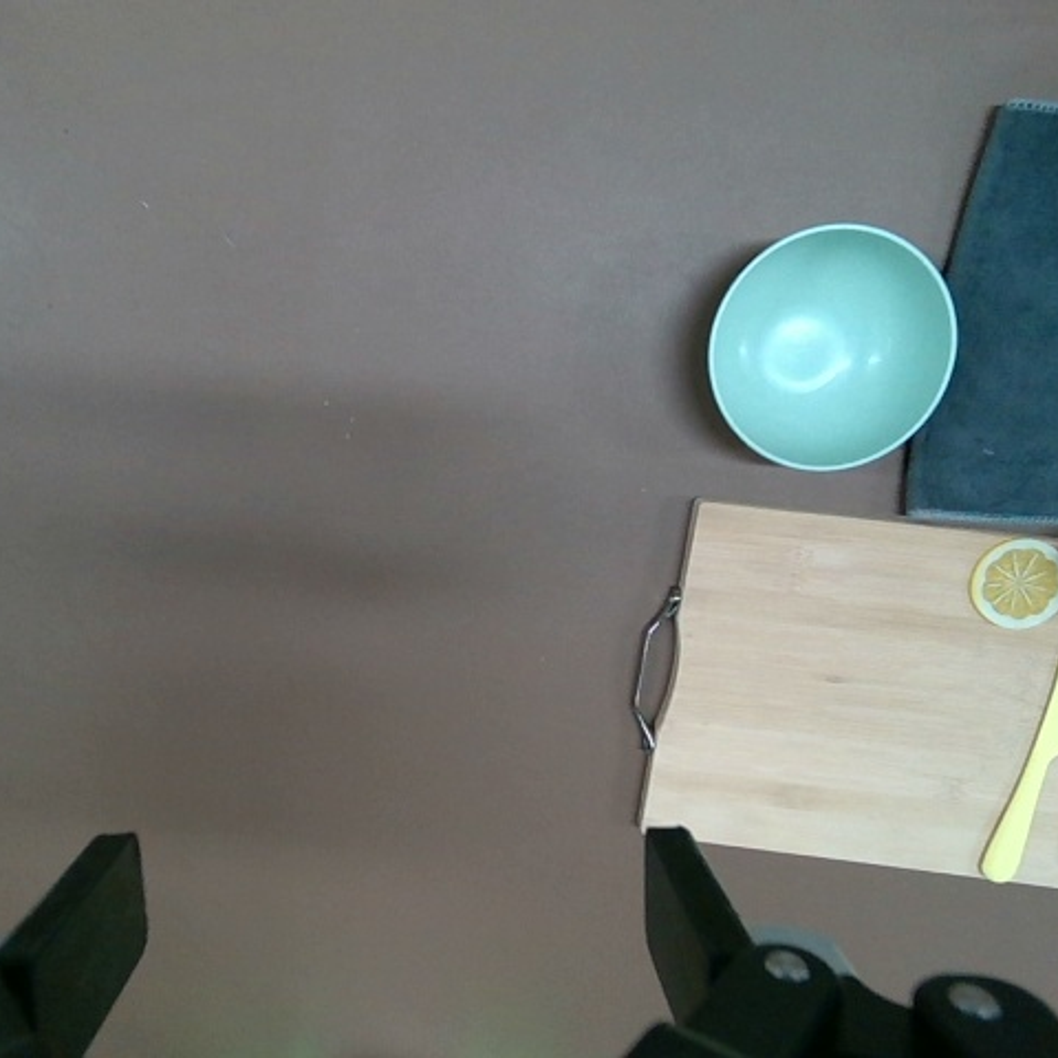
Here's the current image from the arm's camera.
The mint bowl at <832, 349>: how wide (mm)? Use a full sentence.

Width-wise, the mint bowl at <832, 349> comes in at 132 millimetres.

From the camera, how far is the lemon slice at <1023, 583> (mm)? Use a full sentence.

From the viewpoint of this photo, the lemon slice at <1023, 583> is 525 millimetres away.

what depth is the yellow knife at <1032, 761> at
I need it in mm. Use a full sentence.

The yellow knife at <1032, 761> has a depth from the camera of 553 millimetres.

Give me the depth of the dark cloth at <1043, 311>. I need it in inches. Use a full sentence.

The range from the camera to the dark cloth at <1043, 311> is 19.6 inches.

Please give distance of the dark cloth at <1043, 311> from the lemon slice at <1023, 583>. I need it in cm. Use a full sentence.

The distance from the dark cloth at <1043, 311> to the lemon slice at <1023, 583> is 16.4 centimetres.

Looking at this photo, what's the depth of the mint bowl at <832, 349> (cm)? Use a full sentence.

The z-distance from the camera to the mint bowl at <832, 349> is 50.6 centimetres.

